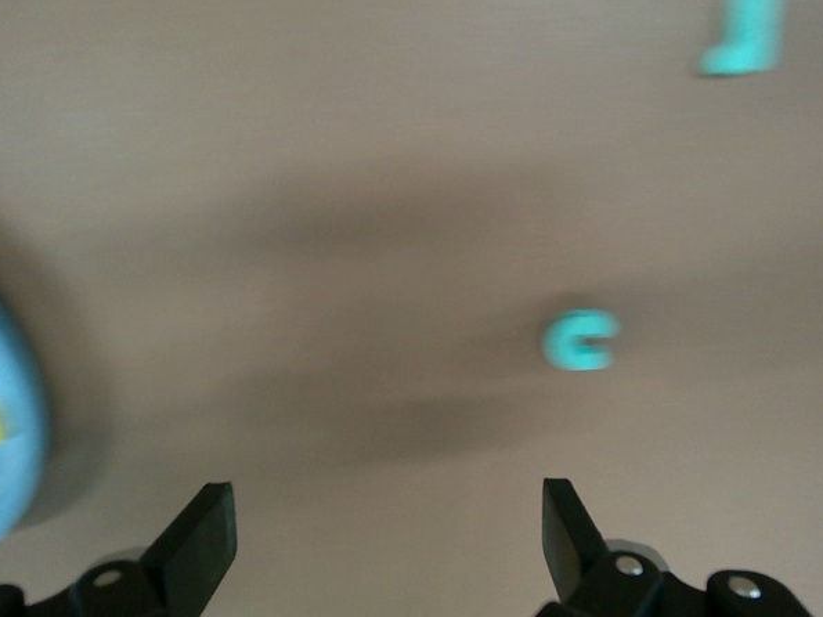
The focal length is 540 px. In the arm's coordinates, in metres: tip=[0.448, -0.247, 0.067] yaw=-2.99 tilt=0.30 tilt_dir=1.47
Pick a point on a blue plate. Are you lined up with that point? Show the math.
Blue plate: pixel (13, 419)
Spot straight below the gripper: (413, 372)
Error right in the image: about -0.180 m
Error up in the image: about -0.021 m
Image right, in the arm's axes = (cos(yaw), sin(yaw)) = (cos(-2.99), sin(-2.99)) = (-0.989, -0.151)
Image up, in the arm's axes = (-sin(yaw), cos(yaw)) = (0.151, -0.989)
Move = error right * image right + error up * image up = -0.180 * (-0.989, -0.151) + (-0.021) * (0.151, -0.989) = (0.175, 0.048) m
Goal = tip + move = (0.448, -0.247) + (0.175, 0.048) = (0.623, -0.199) m
Distance to move = sqrt(0.175^2 + 0.048^2) = 0.181 m
Lined up (within 0.02 m)? 0.181 >= 0.02, so no
